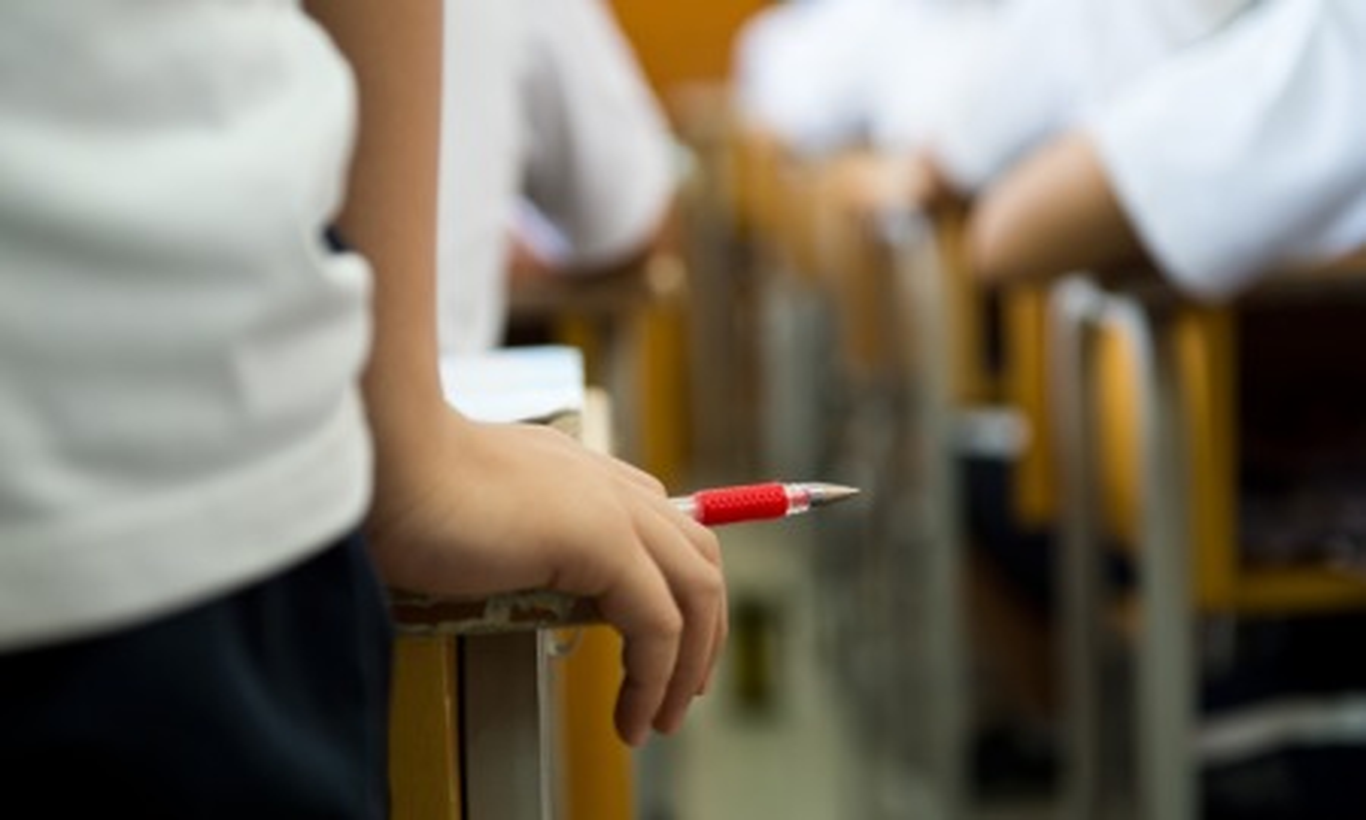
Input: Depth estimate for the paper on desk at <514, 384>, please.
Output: Approximately 1250 mm.
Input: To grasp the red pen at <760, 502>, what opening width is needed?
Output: Approximately 12 mm.
